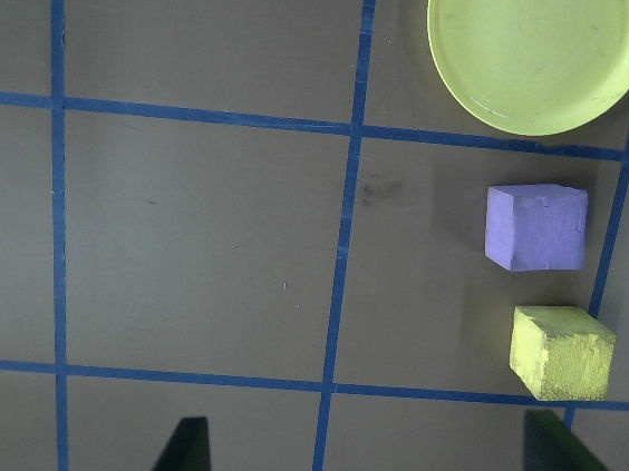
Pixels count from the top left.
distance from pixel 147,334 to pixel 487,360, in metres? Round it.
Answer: 0.31 m.
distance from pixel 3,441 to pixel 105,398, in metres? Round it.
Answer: 0.11 m.
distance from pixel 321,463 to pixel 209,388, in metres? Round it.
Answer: 0.13 m.
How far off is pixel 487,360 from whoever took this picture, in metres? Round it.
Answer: 0.48 m.
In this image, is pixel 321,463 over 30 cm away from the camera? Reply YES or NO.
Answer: YES.
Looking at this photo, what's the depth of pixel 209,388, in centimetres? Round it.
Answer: 48 cm.
